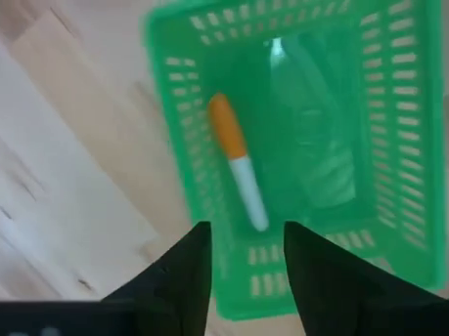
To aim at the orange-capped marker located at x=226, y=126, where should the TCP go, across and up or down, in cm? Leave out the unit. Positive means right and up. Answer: (-0.5, 1.9)
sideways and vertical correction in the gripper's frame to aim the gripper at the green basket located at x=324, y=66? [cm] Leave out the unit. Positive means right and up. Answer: (4.9, 5.1)
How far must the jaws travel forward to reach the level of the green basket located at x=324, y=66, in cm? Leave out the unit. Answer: 9.2
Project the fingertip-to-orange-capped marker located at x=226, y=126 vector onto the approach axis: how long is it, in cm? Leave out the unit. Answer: 8.3
